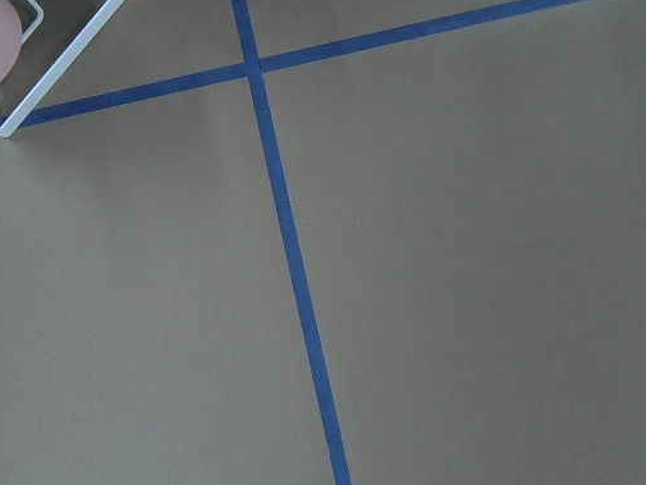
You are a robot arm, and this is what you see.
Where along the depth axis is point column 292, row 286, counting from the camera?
Point column 292, row 286 sits about 38.4 cm away.
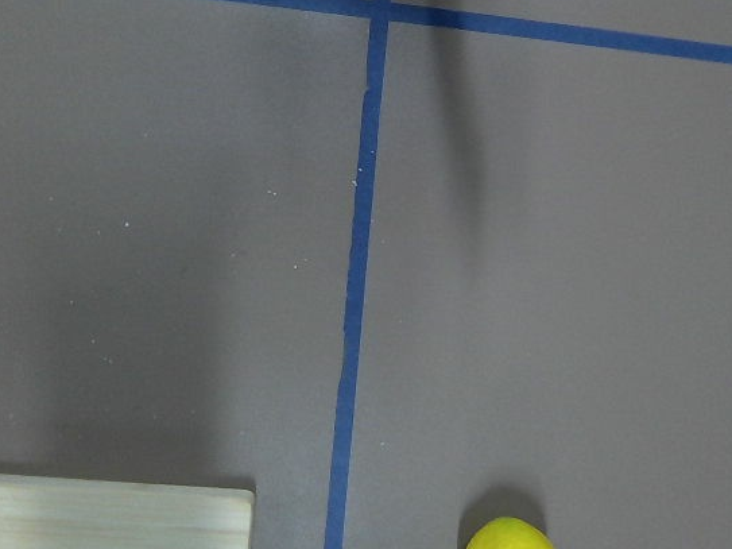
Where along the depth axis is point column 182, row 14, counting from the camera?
Point column 182, row 14 sits about 33.6 cm away.
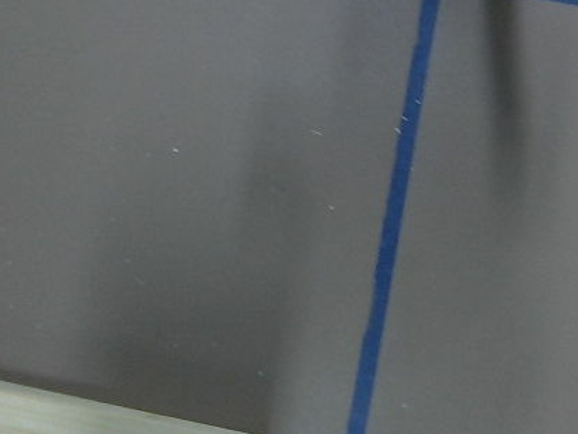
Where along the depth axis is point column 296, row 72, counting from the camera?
Point column 296, row 72 sits about 36.1 cm away.
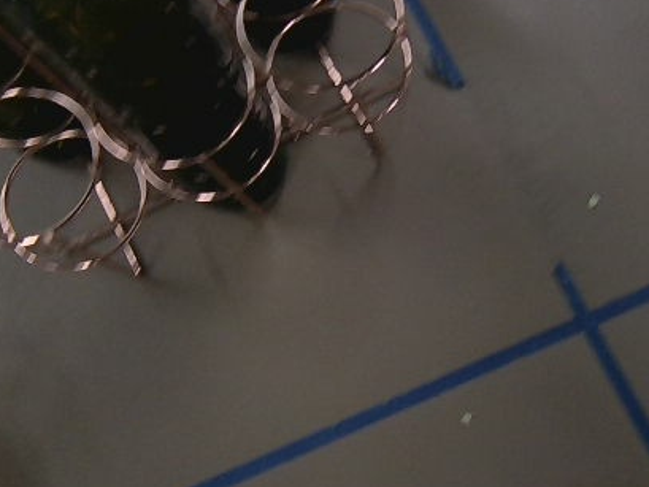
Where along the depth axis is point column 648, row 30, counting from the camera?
Point column 648, row 30 sits about 47.1 cm away.
